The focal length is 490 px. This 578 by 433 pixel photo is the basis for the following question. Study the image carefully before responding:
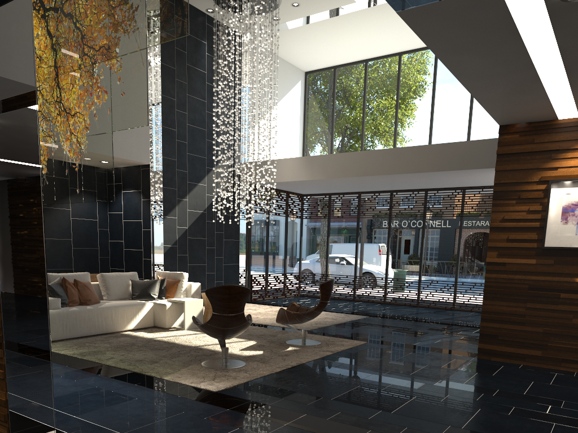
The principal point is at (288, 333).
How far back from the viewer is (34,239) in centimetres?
317

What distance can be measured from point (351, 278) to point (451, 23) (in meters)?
9.67

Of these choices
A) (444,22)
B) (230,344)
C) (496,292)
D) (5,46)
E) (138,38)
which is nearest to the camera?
(5,46)

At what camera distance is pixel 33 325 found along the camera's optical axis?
322 cm

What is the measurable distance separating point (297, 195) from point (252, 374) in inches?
355

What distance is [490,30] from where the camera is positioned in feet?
10.9

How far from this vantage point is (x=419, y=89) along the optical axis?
11292 mm

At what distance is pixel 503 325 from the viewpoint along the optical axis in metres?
5.96

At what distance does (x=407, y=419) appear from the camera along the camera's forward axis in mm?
3831

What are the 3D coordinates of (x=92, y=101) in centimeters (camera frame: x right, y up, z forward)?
(-169, 200, 418)

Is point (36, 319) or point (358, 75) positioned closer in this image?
point (36, 319)

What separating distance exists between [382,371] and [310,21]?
27.3 ft

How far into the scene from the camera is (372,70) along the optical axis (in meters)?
11.8

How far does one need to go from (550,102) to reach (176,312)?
5.56 metres

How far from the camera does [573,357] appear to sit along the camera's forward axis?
557cm

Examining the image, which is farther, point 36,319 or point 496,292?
point 496,292

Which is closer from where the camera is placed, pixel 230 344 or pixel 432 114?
pixel 230 344

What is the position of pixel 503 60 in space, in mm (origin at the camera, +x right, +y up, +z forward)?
(1679, 2139, 3814)

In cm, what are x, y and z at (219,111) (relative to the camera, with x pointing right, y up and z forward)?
(-136, 434, 951)

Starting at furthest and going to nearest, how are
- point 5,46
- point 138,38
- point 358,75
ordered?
point 358,75 > point 138,38 > point 5,46

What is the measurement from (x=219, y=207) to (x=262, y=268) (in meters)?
2.94

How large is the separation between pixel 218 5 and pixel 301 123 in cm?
402

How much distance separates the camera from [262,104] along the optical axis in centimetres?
1156
